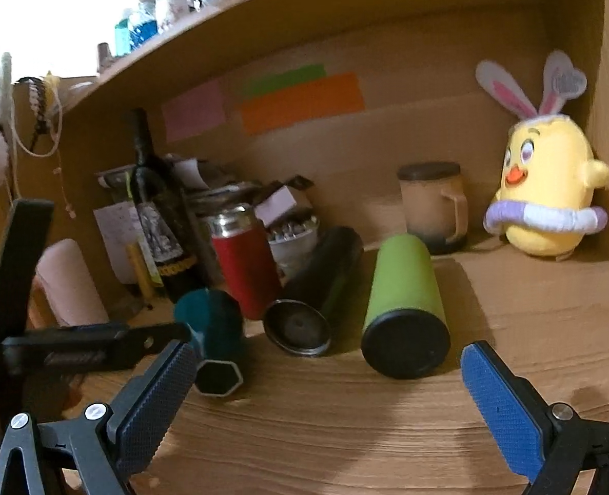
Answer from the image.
- In this picture, how far from the camera is the yellow plush chick at (x=545, y=194)? Give it in centimeters.
- about 27 cm
- In this picture, how far from the camera is the green tumbler at (x=402, y=304)? Give it in centimeters.
- about 21 cm
- In this picture, how far from the camera is the spot at pixel (x=432, y=360)? Give it in centimeters.
- about 21 cm
- In this picture, how far from the camera is the beige mug at (x=432, y=204)? Give it in centimeters.
- about 37 cm
